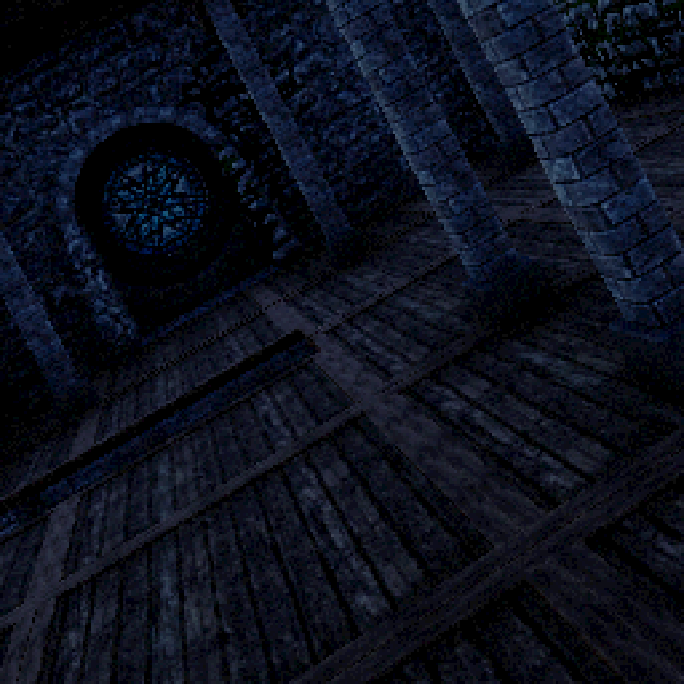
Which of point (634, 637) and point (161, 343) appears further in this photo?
point (161, 343)

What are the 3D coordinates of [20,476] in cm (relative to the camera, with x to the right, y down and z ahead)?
(-411, 162, 1123)

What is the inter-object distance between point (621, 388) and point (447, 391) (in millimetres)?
1572

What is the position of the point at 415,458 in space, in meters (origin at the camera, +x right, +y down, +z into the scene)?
(0.46, 0.69, 5.94)

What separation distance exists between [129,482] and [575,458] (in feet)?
16.4

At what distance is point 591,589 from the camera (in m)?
4.00

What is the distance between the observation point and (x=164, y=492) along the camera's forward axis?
311 inches

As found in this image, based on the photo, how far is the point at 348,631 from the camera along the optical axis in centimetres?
466

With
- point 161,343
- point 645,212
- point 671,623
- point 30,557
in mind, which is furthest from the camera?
point 161,343

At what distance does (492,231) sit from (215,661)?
3910 millimetres

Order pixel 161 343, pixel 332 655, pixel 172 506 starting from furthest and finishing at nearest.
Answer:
pixel 161 343 > pixel 172 506 > pixel 332 655

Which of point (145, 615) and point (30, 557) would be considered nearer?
point (145, 615)

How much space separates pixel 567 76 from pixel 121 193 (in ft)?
42.1

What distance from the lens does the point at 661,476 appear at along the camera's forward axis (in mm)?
4436

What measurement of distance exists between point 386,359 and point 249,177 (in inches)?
313

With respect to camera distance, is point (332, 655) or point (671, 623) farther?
point (332, 655)

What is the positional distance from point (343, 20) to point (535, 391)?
326 cm

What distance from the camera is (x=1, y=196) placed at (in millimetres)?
14554

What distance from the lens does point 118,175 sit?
16.0 m

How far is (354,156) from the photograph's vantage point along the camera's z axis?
15.8 meters

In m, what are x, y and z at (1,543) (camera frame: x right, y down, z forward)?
(-3.40, 1.91, 8.92)

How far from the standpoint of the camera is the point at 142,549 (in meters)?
6.95

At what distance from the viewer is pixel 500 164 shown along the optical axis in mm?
14468
